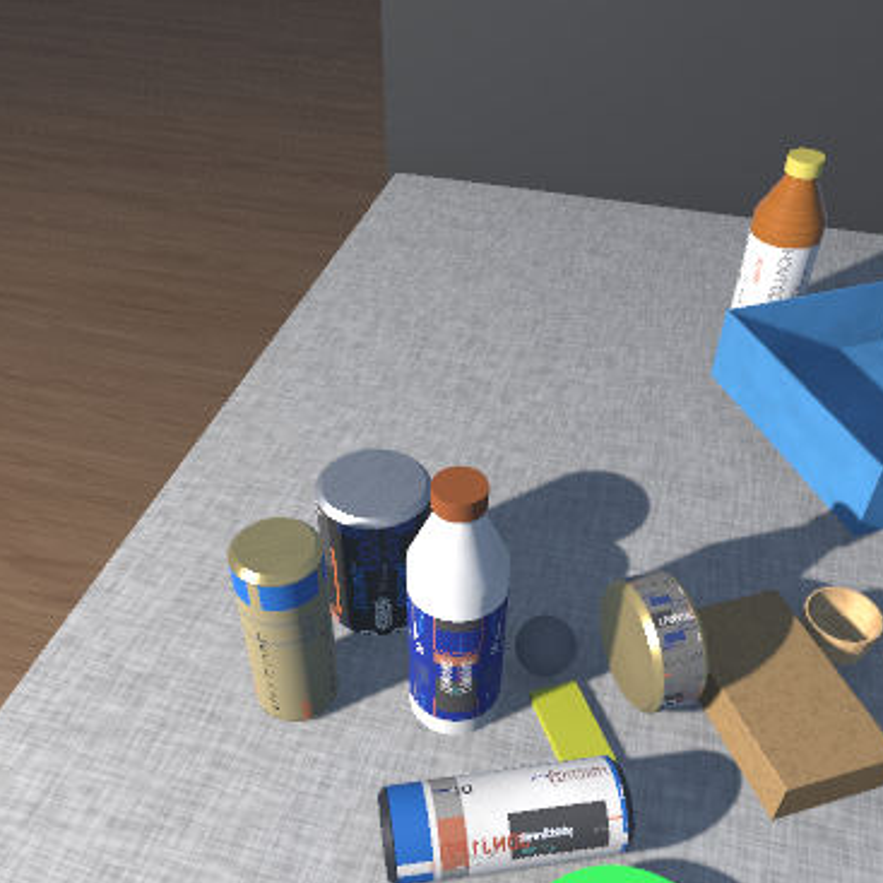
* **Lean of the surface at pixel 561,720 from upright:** 89°
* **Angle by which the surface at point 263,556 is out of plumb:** 90°
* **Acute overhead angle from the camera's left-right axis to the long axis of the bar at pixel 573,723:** 72°
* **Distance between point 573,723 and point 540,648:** 0.050 meters
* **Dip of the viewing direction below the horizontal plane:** 39°
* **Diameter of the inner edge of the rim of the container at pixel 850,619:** 0.046 meters
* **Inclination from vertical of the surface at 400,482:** 90°
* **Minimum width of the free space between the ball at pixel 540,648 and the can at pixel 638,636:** 0.019 meters
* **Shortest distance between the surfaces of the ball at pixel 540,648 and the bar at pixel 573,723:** 0.006 meters
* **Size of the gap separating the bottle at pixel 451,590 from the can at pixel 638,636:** 0.074 meters
